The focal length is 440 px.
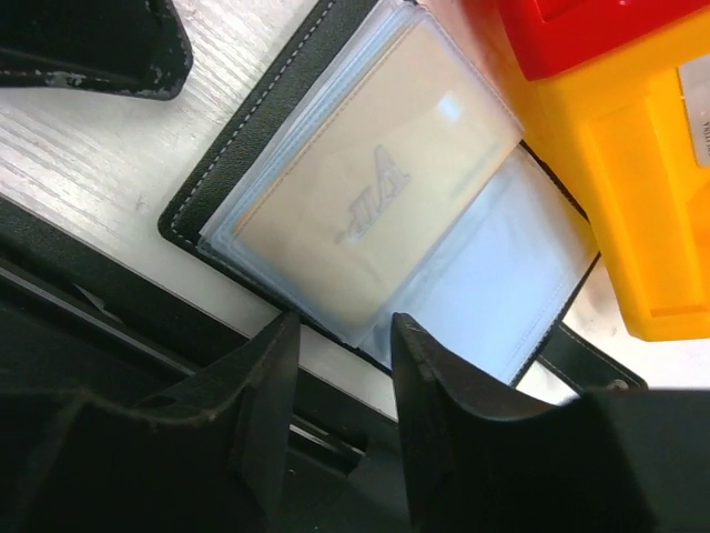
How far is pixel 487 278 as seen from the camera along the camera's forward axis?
17.4 centimetres

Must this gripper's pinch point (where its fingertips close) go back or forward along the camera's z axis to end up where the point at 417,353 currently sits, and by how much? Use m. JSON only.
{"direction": "back", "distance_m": 0.047}

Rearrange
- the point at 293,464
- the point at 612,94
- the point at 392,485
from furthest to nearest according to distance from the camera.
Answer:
the point at 392,485 → the point at 293,464 → the point at 612,94

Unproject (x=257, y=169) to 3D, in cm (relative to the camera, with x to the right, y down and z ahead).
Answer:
(-2.9, -2.9, 13.5)

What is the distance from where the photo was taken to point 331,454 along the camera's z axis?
17.9 centimetres

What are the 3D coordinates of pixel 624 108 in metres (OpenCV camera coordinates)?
(0.081, -0.047, 0.128)

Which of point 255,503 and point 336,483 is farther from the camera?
point 336,483

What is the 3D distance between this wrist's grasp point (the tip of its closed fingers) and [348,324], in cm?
0.6

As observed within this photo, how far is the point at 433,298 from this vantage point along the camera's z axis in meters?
0.165

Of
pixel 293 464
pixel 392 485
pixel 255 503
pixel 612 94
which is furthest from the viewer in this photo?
pixel 392 485

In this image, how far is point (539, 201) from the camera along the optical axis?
17.3 centimetres

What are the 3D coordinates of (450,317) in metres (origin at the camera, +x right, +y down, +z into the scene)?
(0.038, 0.020, 0.171)

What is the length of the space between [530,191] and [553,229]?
21 millimetres

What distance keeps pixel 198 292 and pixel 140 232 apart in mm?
25

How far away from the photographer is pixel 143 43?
0.090 metres

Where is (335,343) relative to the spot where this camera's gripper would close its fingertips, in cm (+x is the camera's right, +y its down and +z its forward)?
(-0.3, 1.0, 1.3)

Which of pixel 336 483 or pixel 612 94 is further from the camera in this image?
pixel 336 483

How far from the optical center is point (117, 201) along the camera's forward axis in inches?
4.93

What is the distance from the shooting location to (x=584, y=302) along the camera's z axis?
20.6 centimetres

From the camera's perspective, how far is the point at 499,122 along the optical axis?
155 millimetres

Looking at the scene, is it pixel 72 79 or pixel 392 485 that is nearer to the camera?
pixel 72 79

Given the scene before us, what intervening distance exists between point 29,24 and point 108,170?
53 millimetres

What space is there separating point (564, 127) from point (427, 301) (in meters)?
0.074

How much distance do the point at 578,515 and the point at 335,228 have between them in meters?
0.115

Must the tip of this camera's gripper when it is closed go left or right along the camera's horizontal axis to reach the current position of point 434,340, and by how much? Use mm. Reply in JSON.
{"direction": "right", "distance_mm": 24}

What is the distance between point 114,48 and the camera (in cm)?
8.6

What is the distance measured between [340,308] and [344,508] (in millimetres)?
94
